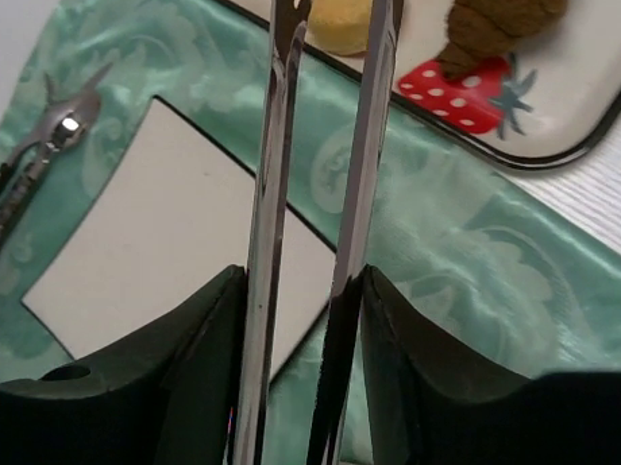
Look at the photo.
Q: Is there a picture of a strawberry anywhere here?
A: Yes, there is a red strawberry with white dots on the white tray.
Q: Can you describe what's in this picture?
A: A gripper with two long, shiny metal jaws is held over a green patterned cloth with a white, dark-edged square on it, near a white tray with a strawberry design that holds a brown item and a yellowish one.
Q: How far are the spot at (29,92) and the spot at (285,418) from each other (cm)? Just the number.
A: 37.9
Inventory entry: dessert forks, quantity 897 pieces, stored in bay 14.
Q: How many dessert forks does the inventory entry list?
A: The entry lists 897 pieces.
Q: Check whether the distance from the camera to the point located at (338,3) is below 20 cm.
A: no
Q: how far away is the tray located at (596,111) from the point located at (338,3)
Give it in cm. Just the number.
A: 17.0
Q: Estimate the camera's range to the tray located at (596,111). Give it in cm. Just the number.
A: 29.6
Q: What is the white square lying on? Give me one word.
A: Tablecloth
